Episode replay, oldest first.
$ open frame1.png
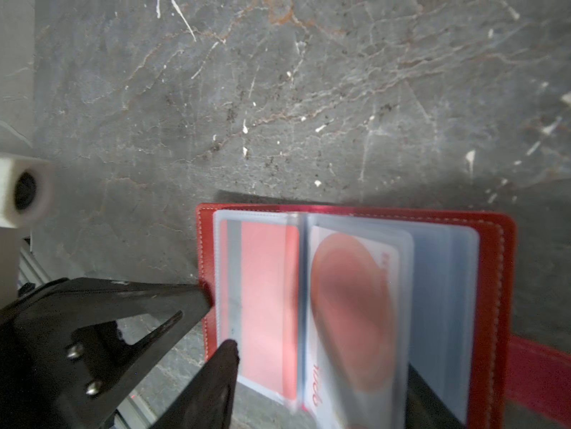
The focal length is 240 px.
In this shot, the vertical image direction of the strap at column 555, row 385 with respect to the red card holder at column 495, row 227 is down.
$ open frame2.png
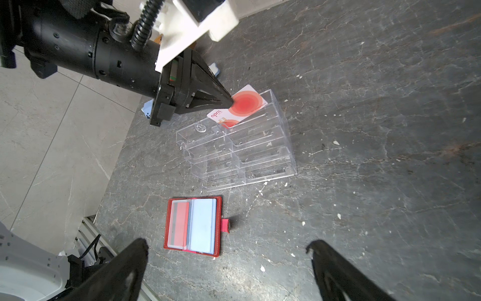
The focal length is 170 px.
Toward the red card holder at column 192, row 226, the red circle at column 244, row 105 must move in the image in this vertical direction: down.
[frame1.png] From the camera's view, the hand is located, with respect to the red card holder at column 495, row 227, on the left.
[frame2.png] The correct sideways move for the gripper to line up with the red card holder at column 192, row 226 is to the left.
